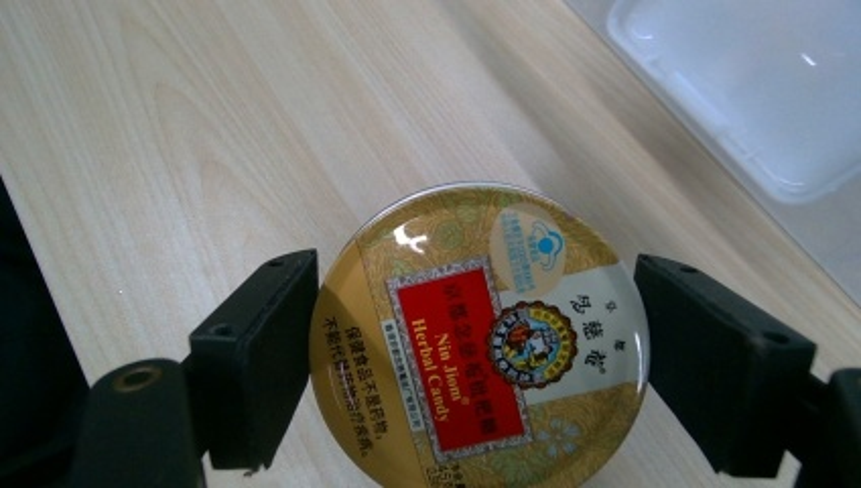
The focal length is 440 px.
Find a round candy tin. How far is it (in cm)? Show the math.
Location: (480, 332)
Edges: (311, 335), (646, 335)
Apparent size = 646 - 311 = 335 px
True size ≈ 5.7 cm
Distance from the camera = focal length × true size / apparent size = 440 × 5.7 / 335 = 7.5 cm
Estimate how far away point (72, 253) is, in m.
0.161
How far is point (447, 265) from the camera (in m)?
0.076
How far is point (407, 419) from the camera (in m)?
0.075
